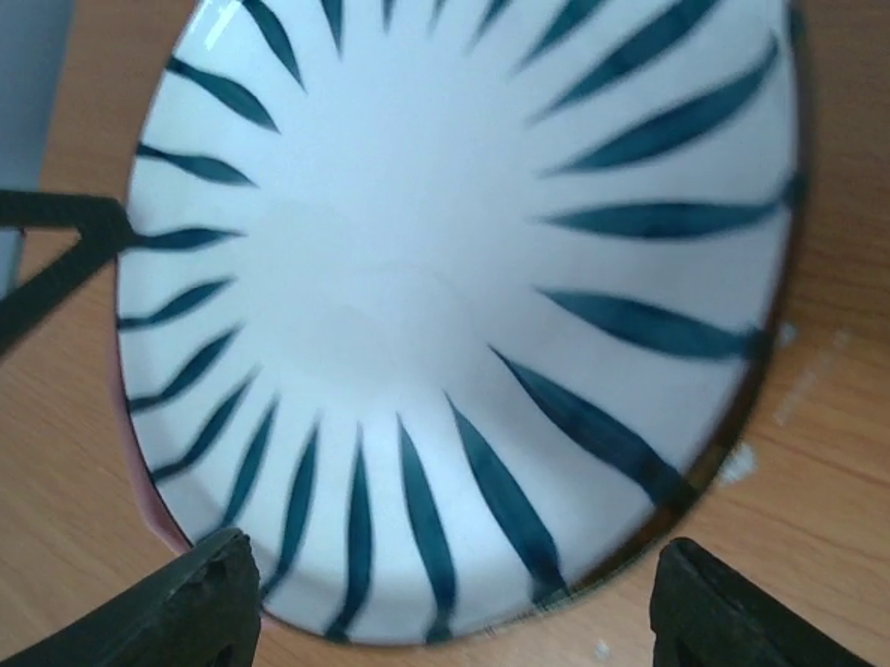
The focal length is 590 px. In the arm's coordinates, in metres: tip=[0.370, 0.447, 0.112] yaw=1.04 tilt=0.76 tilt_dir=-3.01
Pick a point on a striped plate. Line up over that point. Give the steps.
Striped plate: pixel (384, 273)
Where the gripper would land: (621, 486)
Offset right in the picture ~ -0.042 m
Offset up in the picture ~ 0.059 m
Picture right, in the arm's axes = (cos(yaw), sin(yaw)) = (cos(1.04), sin(1.04)) = (0.506, 0.862)
Picture up, in the arm's axes = (-sin(yaw), cos(yaw)) = (-0.862, 0.506)
Move = offset right * picture right + offset up * picture up = -0.042 * (0.506, 0.862) + 0.059 * (-0.862, 0.506) = (-0.072, -0.006) m
Target = tip + move = (0.370, 0.447) + (-0.072, -0.006) = (0.298, 0.441) m
Length of the move = sqrt((-0.072)**2 + (-0.006)**2) = 0.072 m
Lined up before the move (within 0.02 m)? 0.072 >= 0.02, so no
